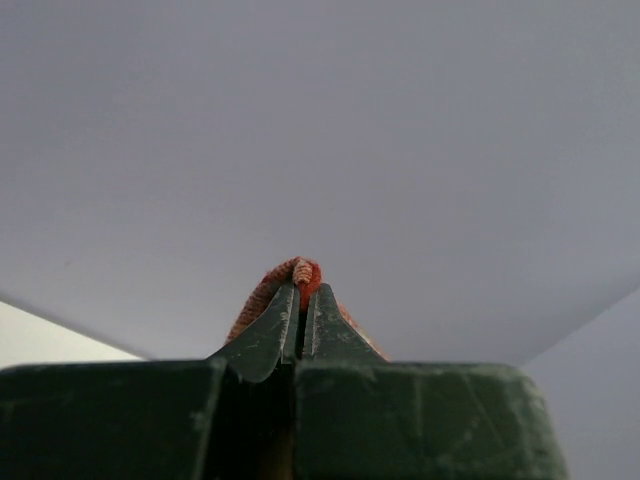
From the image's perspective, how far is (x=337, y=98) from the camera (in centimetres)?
56.0

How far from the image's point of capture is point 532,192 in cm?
68.9

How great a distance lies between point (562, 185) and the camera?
2.265 feet

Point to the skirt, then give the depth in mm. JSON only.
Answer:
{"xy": [298, 272], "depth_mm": 140}

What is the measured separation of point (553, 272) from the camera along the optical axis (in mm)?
809

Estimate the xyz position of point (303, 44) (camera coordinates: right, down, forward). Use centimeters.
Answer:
(-2.5, -26.5, 51.3)

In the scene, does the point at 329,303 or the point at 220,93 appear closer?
the point at 329,303

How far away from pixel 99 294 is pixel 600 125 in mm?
898

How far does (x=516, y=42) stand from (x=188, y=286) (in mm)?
649

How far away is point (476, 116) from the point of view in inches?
23.39

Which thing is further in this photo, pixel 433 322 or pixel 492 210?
pixel 433 322

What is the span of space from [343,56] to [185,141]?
255mm

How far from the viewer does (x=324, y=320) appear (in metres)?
0.100

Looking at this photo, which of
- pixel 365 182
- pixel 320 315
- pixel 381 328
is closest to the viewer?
pixel 320 315

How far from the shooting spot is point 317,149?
0.601 metres

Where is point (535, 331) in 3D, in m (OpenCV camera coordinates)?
(0.498, 0.201, 0.909)

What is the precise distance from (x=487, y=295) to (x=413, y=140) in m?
0.403

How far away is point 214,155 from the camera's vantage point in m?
0.588
